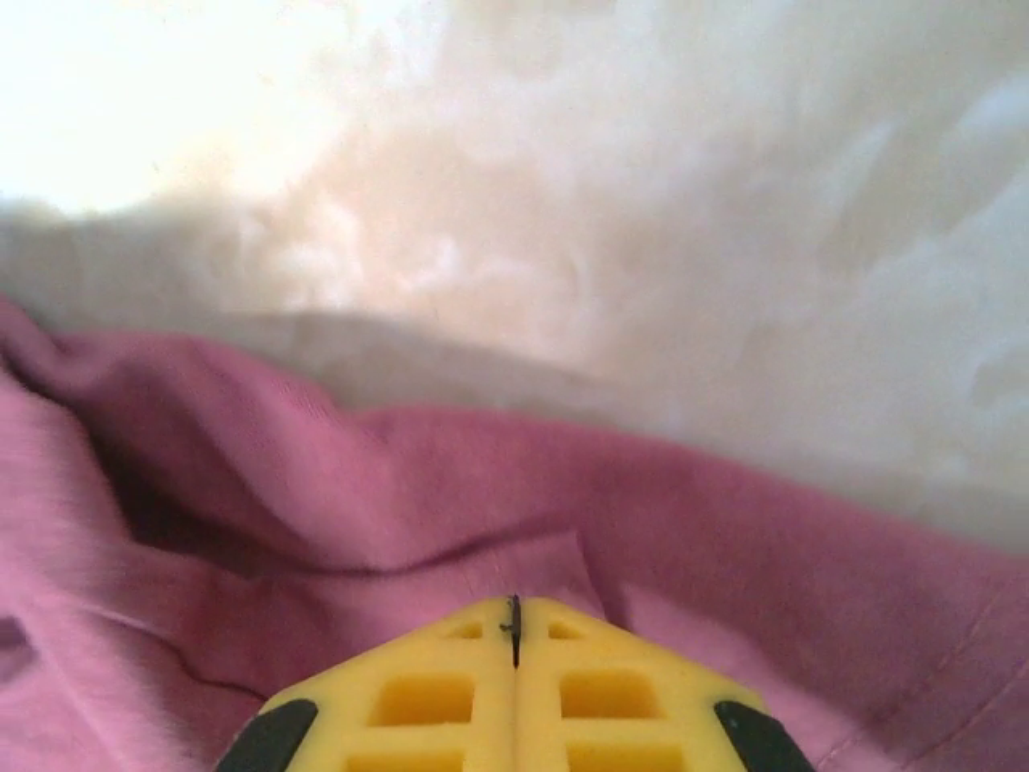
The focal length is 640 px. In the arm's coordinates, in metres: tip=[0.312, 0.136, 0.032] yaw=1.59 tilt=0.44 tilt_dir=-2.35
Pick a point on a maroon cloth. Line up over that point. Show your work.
Maroon cloth: pixel (219, 534)
Spot straight below the gripper: (543, 593)
Offset right in the picture ≈ -0.064 m
Offset up in the picture ≈ 0.004 m
Picture right, in the arm's axes = (cos(yaw), sin(yaw)) = (cos(1.59), sin(1.59)) = (-0.019, 1.000)
Picture up, in the arm's axes = (-sin(yaw), cos(yaw)) = (-1.000, -0.019)
Move = offset right · picture right + offset up · picture up = -0.064 · (-0.019, 1.000) + 0.004 · (-1.000, -0.019) = (-0.003, -0.064) m
Target = tip + move = (0.312, 0.136) + (-0.003, -0.064) = (0.309, 0.072) m
Distance to move = √((-0.003)² + (-0.064)²) = 0.064 m
Lined up already (within 0.02 m)? 0.064 ≥ 0.02, so no
